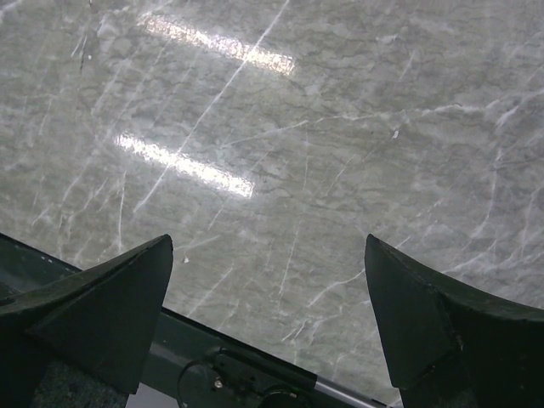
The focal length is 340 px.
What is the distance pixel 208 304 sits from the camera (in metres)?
0.395

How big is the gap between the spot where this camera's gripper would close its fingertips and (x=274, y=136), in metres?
0.203

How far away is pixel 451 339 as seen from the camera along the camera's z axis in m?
0.073

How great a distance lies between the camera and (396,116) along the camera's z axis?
30.6cm

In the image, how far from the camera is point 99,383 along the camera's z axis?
9.0 cm

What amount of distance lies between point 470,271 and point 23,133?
0.521 m

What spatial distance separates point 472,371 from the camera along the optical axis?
6.6 centimetres

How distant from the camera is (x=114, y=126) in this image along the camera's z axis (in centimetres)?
36.9

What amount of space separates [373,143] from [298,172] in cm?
7.7

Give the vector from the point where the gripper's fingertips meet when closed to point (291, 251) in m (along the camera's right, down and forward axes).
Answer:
(0.019, 0.034, 0.208)

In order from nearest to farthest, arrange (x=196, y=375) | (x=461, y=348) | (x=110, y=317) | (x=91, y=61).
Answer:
(x=461, y=348) < (x=110, y=317) < (x=91, y=61) < (x=196, y=375)

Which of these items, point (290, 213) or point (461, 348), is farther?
point (290, 213)

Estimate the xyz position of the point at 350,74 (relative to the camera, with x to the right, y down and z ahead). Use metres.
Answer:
(0.066, -0.118, 0.306)

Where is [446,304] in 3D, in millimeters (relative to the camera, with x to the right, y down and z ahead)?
(39, 24, 77)

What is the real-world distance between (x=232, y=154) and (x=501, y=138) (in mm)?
250

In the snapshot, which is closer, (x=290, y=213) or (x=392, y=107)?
(x=392, y=107)

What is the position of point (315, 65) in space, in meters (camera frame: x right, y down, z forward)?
(0.035, -0.128, 0.311)

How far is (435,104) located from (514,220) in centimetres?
13.0

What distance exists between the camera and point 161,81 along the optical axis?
0.346m

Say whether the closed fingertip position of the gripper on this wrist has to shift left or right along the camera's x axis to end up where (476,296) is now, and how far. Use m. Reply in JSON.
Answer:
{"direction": "right", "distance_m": 0.055}

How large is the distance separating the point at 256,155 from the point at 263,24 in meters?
0.123

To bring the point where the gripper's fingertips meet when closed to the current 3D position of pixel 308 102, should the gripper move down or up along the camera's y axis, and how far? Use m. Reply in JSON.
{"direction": "up", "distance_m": 0.114}

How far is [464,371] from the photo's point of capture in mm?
68

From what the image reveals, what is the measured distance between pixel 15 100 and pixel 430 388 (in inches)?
19.37

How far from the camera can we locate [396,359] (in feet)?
0.353

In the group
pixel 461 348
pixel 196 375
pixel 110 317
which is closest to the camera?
pixel 461 348

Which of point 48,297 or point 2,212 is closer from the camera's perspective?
point 48,297
